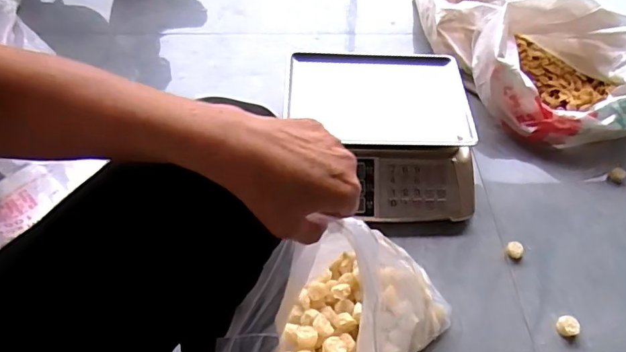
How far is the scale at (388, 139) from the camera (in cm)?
89.2
